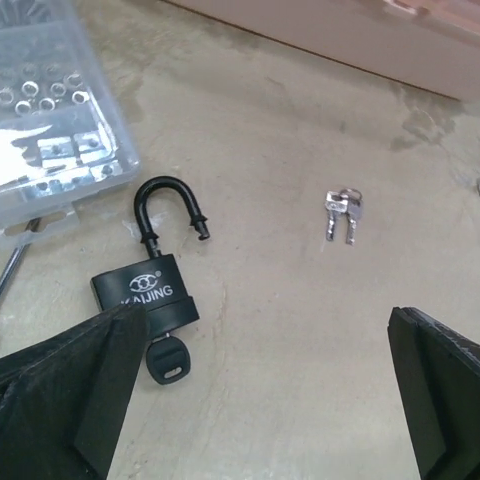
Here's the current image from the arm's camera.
<question>Would it be wrong to deny that the black padlock near 146,284 is to the right of the key near 334,204, from the camera's perspective?</question>
<answer>No.</answer>
<question>After mirroring the image top-to-bottom, which would appear higher, the key near 334,204 or the black padlock near 146,284?</question>
<answer>The black padlock.</answer>
<question>A tight bounding box around the black padlock near 146,284 must grow to also include the key near 334,204. Which side edge has to be pushed outward, the left or right one?</question>
<answer>Right.</answer>
